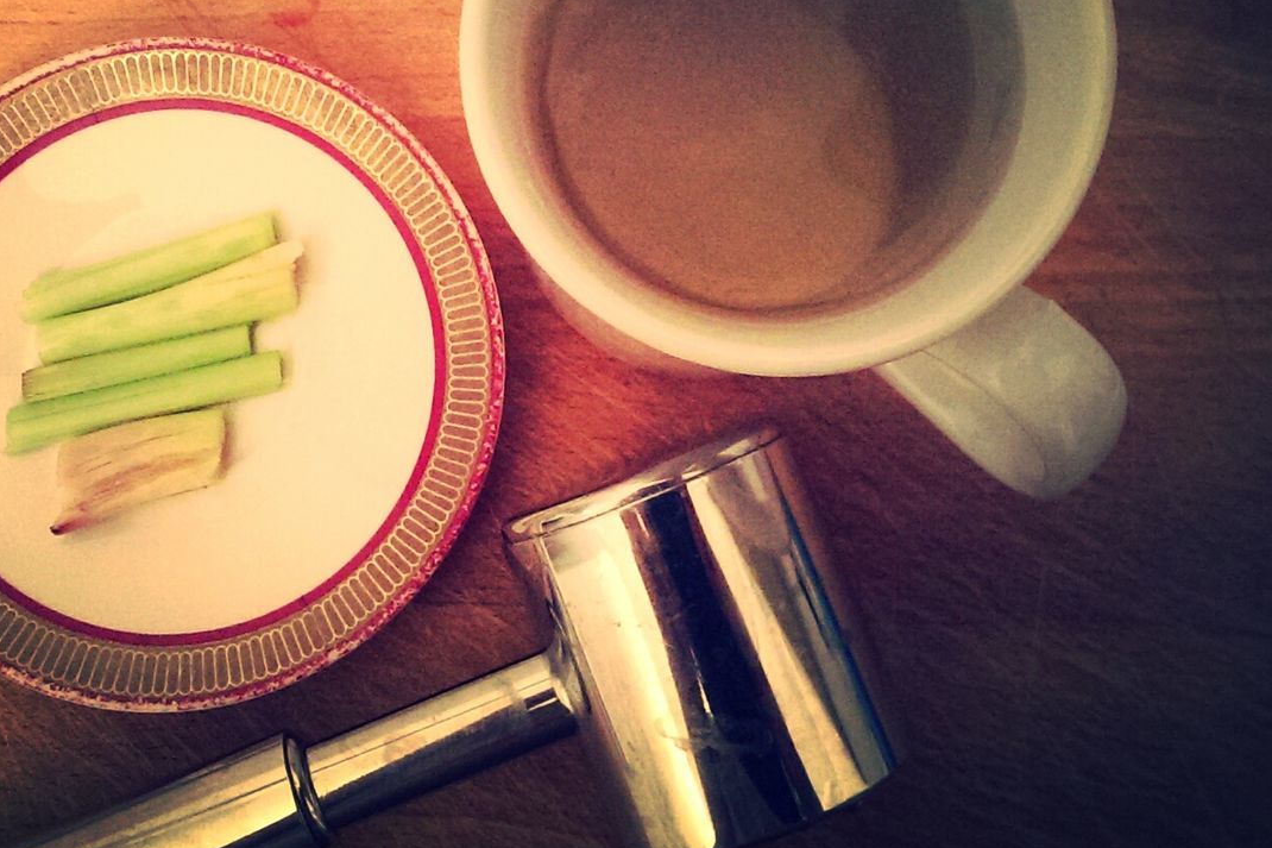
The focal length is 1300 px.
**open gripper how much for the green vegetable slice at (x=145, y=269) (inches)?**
About 0.3 inches

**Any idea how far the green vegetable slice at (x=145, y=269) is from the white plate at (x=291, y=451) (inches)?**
About 1.7 inches

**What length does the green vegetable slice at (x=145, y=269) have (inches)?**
About 1.9 inches

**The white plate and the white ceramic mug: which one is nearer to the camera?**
The white ceramic mug

